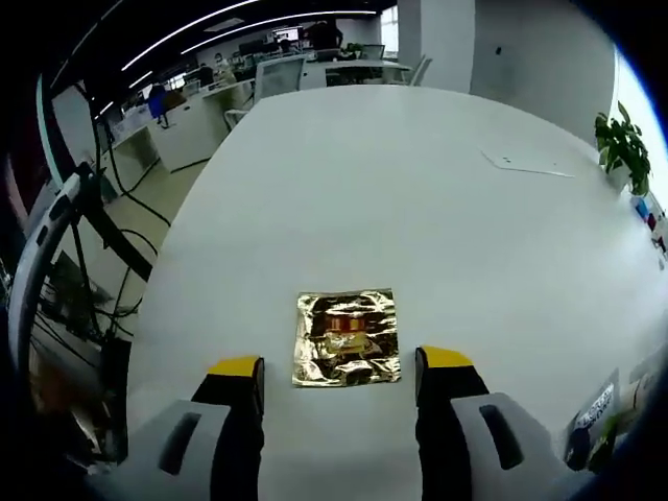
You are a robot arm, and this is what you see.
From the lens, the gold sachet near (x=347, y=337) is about 131 millimeters away.
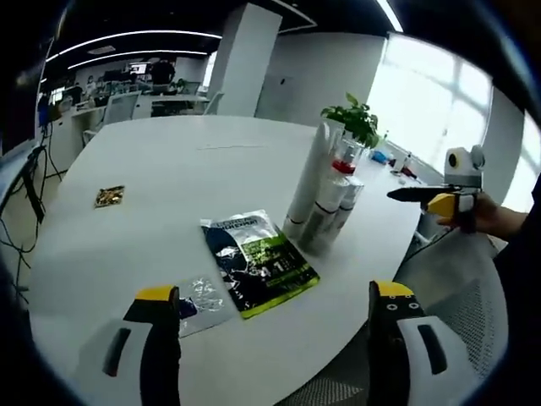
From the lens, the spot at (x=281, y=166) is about 528 millimeters away.
